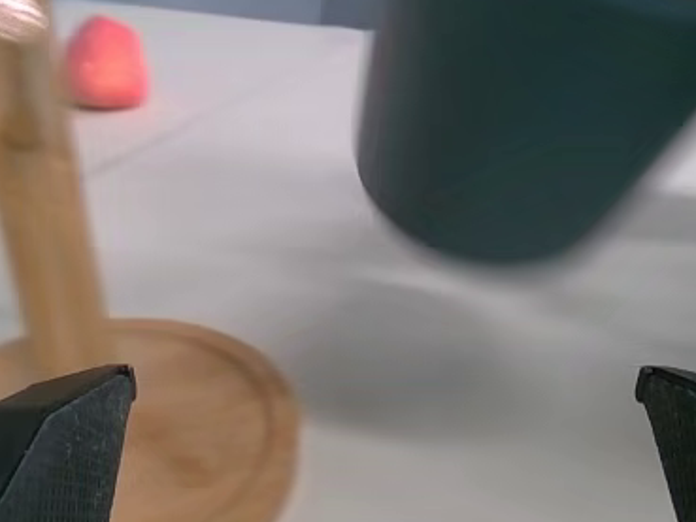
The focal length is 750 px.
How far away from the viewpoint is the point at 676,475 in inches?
3.60

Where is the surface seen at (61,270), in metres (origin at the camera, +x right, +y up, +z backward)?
(-0.073, -0.002, -0.188)

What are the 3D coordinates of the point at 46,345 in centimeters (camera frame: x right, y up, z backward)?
(-8.0, -2.3, -19.4)

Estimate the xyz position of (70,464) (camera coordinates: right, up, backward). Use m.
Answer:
(-0.029, -0.022, -0.076)

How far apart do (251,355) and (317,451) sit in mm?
41

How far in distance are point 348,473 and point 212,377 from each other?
58 mm

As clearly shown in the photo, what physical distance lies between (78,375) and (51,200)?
0.097 meters

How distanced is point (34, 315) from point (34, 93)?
0.188 feet

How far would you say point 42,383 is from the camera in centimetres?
8.8

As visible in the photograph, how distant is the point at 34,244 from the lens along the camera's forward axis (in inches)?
7.13

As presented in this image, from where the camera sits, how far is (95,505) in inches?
3.25

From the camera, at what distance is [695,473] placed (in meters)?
0.086

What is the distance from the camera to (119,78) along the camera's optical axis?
0.520 metres

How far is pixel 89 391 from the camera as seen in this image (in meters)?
0.084

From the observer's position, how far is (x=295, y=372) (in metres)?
0.275

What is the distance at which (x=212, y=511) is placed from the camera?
8.04 inches
